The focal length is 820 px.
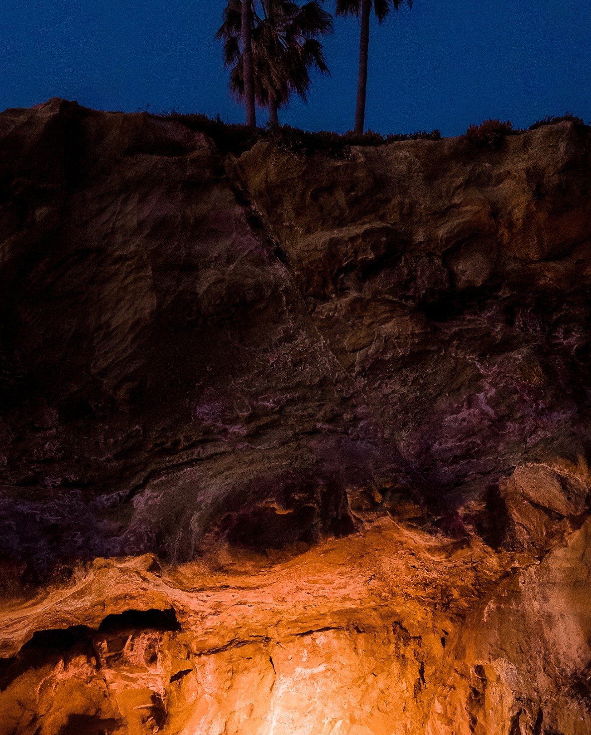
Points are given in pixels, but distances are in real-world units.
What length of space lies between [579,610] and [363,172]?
4.62 m

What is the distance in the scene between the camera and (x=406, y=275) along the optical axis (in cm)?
794

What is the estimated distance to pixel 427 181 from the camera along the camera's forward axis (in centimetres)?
831

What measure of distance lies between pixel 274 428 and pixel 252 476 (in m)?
0.79

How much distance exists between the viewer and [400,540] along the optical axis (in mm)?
7293

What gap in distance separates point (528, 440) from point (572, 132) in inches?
120

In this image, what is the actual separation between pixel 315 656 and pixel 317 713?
3.12 ft

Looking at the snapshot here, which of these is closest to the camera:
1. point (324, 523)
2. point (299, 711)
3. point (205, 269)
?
point (324, 523)

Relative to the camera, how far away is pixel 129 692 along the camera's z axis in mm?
8700

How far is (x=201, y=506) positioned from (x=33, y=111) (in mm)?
4309

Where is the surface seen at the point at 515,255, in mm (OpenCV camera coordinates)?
(2113, -1063, 7879)

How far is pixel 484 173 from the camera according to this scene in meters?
8.19

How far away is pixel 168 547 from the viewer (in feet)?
22.5

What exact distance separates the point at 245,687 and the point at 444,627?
2.60 m

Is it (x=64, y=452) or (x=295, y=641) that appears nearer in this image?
(x=64, y=452)

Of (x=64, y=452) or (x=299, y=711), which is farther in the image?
(x=299, y=711)

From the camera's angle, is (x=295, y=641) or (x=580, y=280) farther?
(x=295, y=641)

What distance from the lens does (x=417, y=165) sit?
839 cm

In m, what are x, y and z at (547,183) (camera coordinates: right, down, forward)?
(2.36, -1.70, 7.72)

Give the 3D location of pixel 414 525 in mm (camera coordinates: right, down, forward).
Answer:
(1047, 1389, 7051)

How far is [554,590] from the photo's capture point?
7338mm

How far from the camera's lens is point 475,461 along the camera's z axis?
288 inches

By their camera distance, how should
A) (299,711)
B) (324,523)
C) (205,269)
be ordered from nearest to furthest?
(324,523), (205,269), (299,711)
